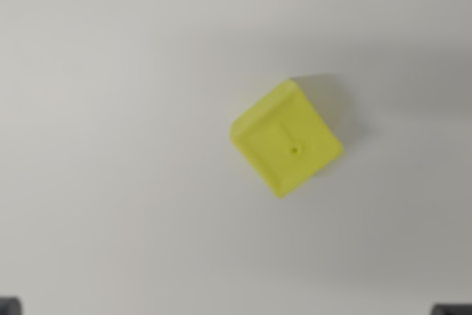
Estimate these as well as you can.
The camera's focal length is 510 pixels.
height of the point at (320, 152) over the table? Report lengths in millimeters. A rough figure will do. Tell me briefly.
Its height is 51 mm.
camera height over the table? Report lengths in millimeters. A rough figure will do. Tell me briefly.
The camera is at 375 mm.
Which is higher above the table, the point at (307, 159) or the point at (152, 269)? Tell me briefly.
The point at (307, 159) is higher.
